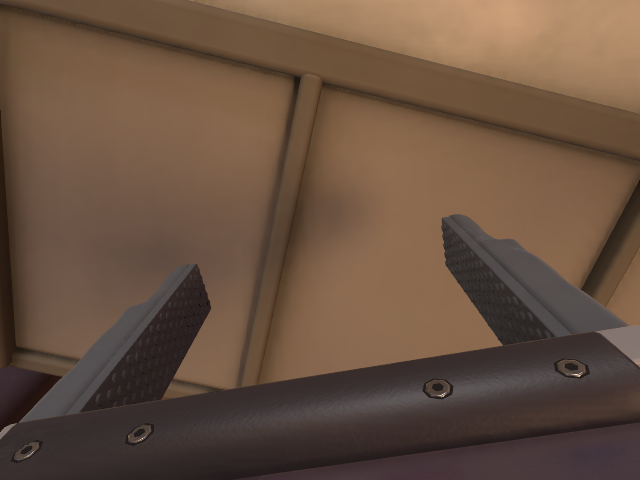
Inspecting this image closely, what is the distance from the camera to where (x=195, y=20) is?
224 mm

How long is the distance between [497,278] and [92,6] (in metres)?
0.248

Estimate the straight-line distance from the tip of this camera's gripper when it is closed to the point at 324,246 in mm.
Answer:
102

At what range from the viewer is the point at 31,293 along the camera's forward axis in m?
0.311

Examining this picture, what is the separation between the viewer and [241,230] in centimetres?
28.5

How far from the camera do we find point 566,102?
9.16 inches

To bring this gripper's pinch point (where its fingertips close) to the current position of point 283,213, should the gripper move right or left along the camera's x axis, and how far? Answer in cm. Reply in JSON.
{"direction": "left", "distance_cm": 2.4}

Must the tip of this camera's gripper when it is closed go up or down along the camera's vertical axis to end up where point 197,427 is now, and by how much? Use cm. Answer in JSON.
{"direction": "down", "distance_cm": 2.0}

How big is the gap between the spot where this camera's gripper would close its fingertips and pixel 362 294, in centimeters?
12.3

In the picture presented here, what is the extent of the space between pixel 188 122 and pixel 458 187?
0.180m

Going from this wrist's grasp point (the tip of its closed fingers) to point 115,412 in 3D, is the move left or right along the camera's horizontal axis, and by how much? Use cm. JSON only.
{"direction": "left", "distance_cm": 3.9}

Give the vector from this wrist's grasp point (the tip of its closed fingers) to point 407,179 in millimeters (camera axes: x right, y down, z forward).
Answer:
(57, -51, 82)

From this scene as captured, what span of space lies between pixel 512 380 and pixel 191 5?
24.0 centimetres

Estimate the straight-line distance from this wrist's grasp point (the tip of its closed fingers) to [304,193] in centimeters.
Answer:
9.9

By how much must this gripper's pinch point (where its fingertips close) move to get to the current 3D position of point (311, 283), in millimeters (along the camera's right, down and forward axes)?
(-7, 21, 113)

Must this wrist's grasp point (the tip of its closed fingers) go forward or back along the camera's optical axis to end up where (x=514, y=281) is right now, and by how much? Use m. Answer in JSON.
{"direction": "back", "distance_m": 0.072}

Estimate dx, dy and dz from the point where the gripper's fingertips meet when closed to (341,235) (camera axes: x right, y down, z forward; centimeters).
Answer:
(1.4, -1.4, 9.8)

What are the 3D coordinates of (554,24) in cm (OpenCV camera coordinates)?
(14.1, -13.0, 24.5)

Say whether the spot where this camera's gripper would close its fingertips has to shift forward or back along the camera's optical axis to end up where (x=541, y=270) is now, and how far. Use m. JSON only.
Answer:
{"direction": "back", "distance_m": 0.070}

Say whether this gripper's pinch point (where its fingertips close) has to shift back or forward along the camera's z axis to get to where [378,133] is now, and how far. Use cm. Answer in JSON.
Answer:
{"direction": "forward", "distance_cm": 7.2}
